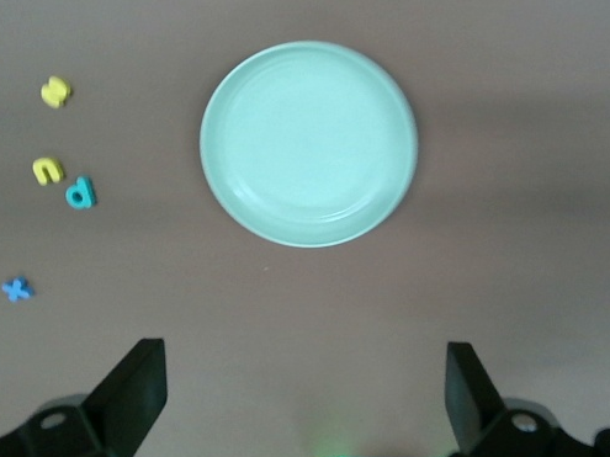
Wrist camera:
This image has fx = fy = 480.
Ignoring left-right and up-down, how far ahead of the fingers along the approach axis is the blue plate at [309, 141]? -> 30.6 cm
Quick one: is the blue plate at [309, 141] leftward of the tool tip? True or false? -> true
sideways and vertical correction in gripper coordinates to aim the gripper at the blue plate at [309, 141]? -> 1.7 cm to the left, 6.2 cm up
